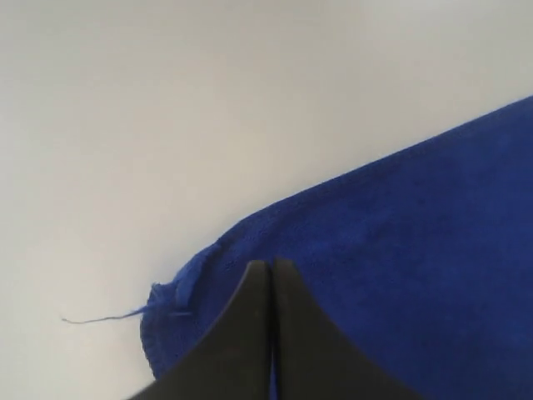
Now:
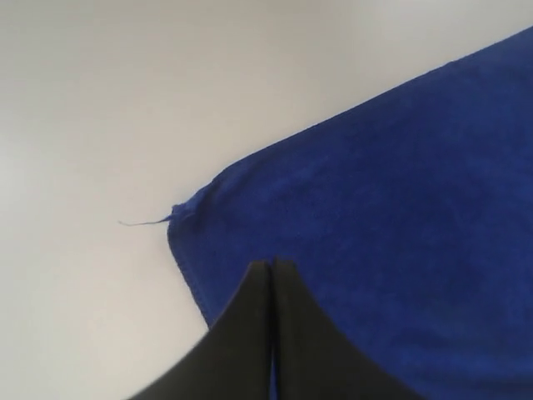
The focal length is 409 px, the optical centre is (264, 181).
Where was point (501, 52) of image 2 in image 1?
out of view
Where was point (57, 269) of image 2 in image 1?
out of view
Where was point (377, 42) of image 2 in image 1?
[485, 35]
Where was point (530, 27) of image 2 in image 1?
out of view
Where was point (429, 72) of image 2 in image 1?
out of view
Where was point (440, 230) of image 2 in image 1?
out of view
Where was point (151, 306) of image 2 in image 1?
out of view
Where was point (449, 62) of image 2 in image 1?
out of view
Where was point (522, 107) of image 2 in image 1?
out of view
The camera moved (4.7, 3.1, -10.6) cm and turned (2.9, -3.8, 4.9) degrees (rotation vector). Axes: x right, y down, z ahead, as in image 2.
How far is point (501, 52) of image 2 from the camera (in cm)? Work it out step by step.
Match in image 1: out of view, so can't triangulate
Depth by eye ≈ 34.5 cm
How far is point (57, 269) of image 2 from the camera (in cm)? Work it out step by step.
Match in image 1: out of view, so can't triangulate
Depth by eye ≈ 29.4 cm
